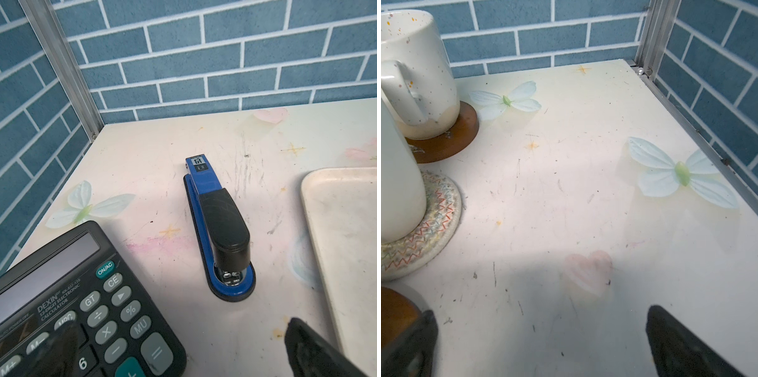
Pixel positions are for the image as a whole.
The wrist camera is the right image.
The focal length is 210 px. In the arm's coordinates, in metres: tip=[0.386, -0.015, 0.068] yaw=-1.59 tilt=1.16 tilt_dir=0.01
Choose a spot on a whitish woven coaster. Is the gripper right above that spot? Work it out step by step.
Whitish woven coaster: pixel (428, 235)
Spot straight below the gripper: (542, 340)
Gap right in the image ≈ -0.095 m
Gap up in the image ≈ 0.071 m
Image right, in the arm's axes = (cos(yaw), sin(yaw)) = (cos(-1.59), sin(-1.59)) = (-0.019, -1.000)
Image up, in the arm's axes = (-sin(yaw), cos(yaw)) = (1.000, -0.019)
Move = gap right * image right + gap up * image up = -0.095 * (-0.019, -1.000) + 0.071 * (1.000, -0.019) = (0.073, 0.094) m
Target = tip + move = (0.386, -0.015) + (0.073, 0.094) = (0.459, 0.079) m
Length of the move = sqrt(0.073^2 + 0.094^2) = 0.119 m
Lined up (within 0.02 m)? 0.119 >= 0.02, so no
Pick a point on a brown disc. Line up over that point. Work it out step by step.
Brown disc: pixel (461, 136)
Spot straight below the gripper: (542, 340)
Gap right in the image ≈ -0.094 m
Gap up in the image ≈ 0.192 m
Image right, in the arm's axes = (cos(yaw), sin(yaw)) = (cos(-1.59), sin(-1.59)) = (-0.019, -1.000)
Image up, in the arm's axes = (-sin(yaw), cos(yaw)) = (1.000, -0.019)
Move = gap right * image right + gap up * image up = -0.094 * (-0.019, -1.000) + 0.192 * (1.000, -0.019) = (0.194, 0.090) m
Target = tip + move = (0.386, -0.015) + (0.194, 0.090) = (0.580, 0.075) m
Length of the move = sqrt(0.194^2 + 0.090^2) = 0.214 m
Lined up to begin with (within 0.02 m)? 0.214 >= 0.02, so no
